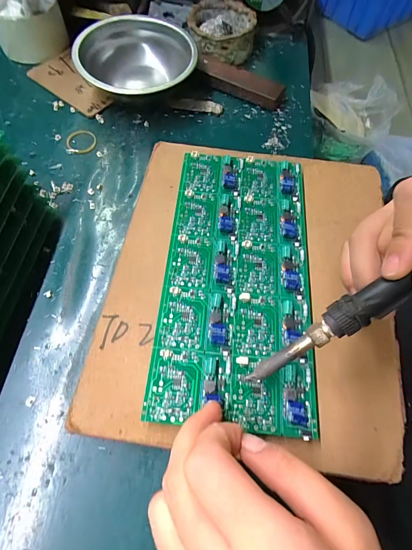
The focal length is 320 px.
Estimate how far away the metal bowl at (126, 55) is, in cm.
35.5
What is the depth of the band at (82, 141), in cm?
33.3
